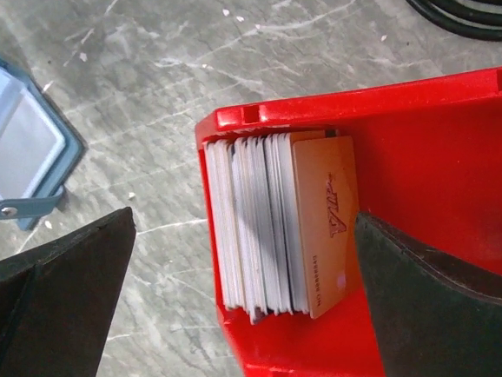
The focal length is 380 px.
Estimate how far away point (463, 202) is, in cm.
19.5
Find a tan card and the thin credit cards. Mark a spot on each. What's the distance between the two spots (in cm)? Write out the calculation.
Tan card: at (324, 218), depth ~ 18.7 cm
Thin credit cards: at (259, 222), depth ~ 18.1 cm
Difference in the image plane ~ 3.2 cm
Depth difference = 18.7 - 18.1 = 0.6 cm
Distance = sqrt(difference in the image plane**2 + depth difference**2) = sqrt(3.2**2 + 0.6**2) = 3.3 cm
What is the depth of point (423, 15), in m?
0.19
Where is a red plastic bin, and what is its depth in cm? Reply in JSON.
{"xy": [480, 166], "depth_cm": 19.0}
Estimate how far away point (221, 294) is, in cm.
20.8
